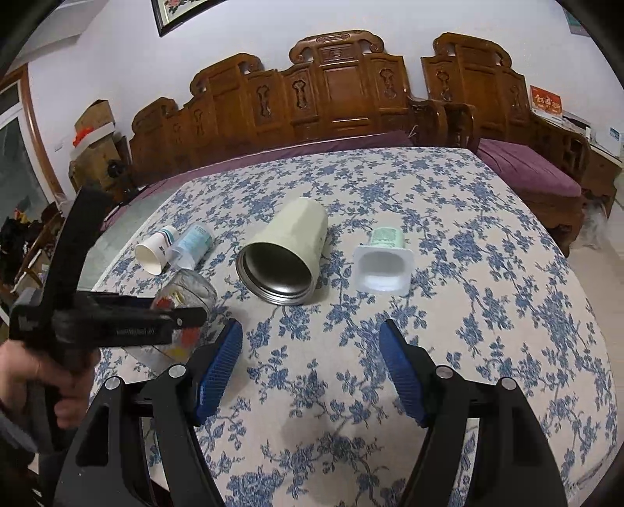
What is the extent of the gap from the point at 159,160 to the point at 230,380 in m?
1.91

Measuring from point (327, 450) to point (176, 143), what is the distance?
1.88 m

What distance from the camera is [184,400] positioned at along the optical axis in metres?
0.06

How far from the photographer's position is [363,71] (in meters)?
0.96

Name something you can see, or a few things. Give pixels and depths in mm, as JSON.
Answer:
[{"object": "floral tablecloth", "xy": [468, 312], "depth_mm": 219}]

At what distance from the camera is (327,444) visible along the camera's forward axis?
0.526 feet

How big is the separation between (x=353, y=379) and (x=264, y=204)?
0.40m

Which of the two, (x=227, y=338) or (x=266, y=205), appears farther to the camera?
(x=266, y=205)

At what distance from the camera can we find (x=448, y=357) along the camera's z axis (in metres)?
0.19

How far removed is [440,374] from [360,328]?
0.17m

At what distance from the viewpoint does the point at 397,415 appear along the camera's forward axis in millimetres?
166

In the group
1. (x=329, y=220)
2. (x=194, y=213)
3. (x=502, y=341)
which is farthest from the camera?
(x=194, y=213)

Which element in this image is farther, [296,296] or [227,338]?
[296,296]

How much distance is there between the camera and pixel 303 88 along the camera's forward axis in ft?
3.54

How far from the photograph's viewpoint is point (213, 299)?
0.756ft

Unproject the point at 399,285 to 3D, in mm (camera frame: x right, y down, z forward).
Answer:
(98, 25, 255)

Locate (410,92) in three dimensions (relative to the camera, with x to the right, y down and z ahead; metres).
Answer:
(0.527, -0.907, 0.959)

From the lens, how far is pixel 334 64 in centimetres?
97.0
